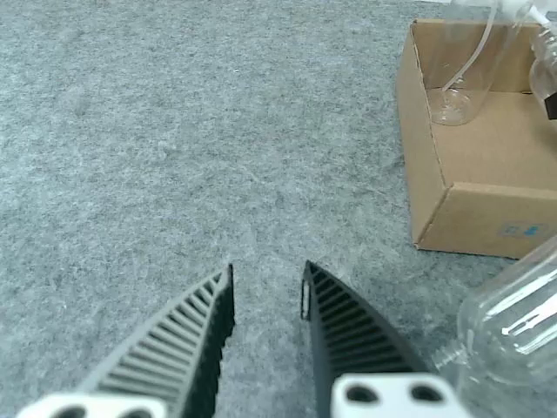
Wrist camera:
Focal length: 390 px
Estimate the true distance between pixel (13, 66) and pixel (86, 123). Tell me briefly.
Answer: 0.121 m or so.
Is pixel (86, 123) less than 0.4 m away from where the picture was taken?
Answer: Yes
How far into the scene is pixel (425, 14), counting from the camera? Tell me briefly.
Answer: Looks like 0.354 m.
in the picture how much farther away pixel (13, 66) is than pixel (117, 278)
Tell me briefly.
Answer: Depth difference is 0.127 m.
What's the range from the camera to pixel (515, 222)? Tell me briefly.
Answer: Maybe 0.200 m.
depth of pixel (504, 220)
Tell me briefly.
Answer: 0.201 m.
